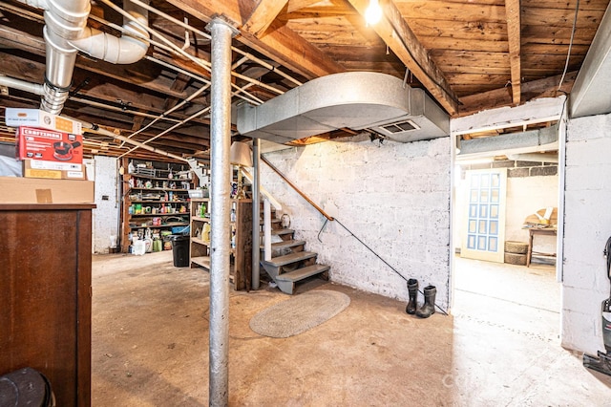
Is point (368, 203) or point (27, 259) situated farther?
point (368, 203)

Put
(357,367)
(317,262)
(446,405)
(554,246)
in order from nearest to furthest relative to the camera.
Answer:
1. (446,405)
2. (357,367)
3. (317,262)
4. (554,246)

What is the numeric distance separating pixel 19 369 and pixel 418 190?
3.45 meters

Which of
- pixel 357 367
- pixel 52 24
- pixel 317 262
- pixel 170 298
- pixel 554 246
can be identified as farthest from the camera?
pixel 554 246

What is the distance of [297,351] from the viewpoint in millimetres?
2215

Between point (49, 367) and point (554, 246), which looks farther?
point (554, 246)

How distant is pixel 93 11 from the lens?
5.28 ft

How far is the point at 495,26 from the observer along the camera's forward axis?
1721 millimetres

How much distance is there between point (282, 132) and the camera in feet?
9.49

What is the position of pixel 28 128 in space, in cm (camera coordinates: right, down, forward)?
(-124, -34, 117)

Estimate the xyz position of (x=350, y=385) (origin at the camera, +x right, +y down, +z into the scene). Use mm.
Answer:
(315, 1262, 1815)

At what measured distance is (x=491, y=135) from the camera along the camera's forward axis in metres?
4.22

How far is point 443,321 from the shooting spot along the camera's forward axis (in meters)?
2.82

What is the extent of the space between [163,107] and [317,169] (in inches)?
91.4

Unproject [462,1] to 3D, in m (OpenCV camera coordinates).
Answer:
(0.91, -1.16, 1.51)

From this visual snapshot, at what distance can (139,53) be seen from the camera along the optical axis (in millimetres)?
1706

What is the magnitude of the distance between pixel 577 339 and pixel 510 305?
104 centimetres

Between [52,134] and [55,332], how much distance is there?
2.97ft

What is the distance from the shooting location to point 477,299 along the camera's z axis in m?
3.47

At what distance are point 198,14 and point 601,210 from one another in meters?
3.37

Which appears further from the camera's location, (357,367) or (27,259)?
(357,367)

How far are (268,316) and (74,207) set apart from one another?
84.9 inches

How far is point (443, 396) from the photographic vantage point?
5.67 ft
